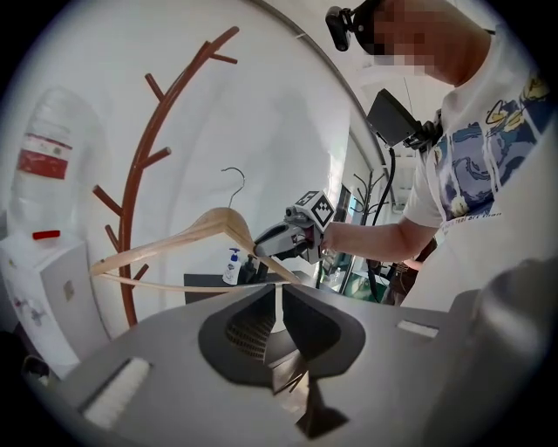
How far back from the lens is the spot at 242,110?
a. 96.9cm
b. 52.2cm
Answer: b
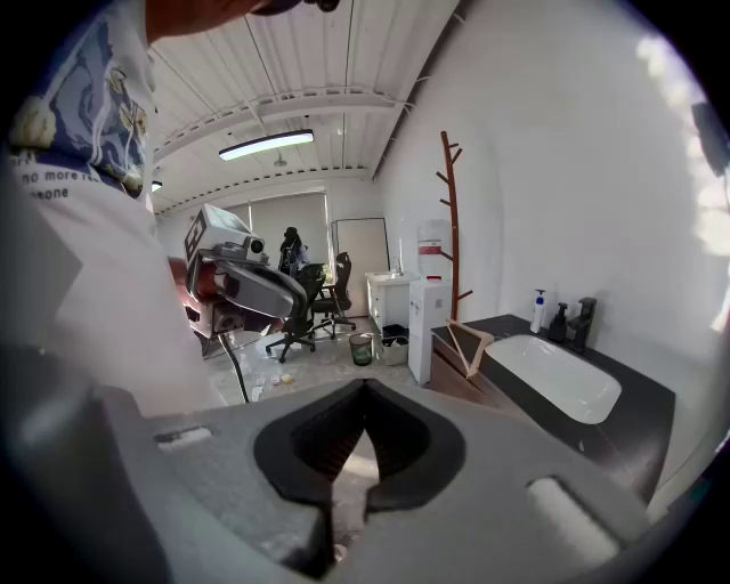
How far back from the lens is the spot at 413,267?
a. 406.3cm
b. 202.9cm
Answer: b
